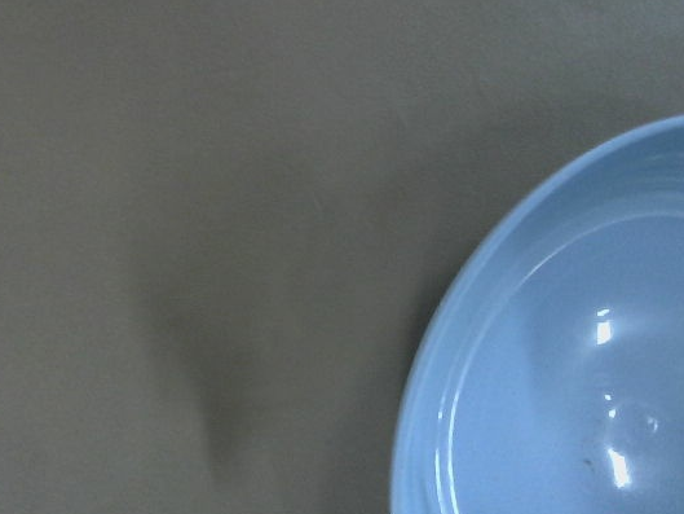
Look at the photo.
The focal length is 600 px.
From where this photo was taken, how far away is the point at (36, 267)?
14.8 centimetres
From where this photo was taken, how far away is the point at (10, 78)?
14.2 centimetres
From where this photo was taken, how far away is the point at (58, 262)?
14.9 centimetres
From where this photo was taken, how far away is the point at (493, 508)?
18.7 centimetres
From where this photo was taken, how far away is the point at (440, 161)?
17.6 centimetres
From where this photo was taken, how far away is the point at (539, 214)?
17.1 centimetres
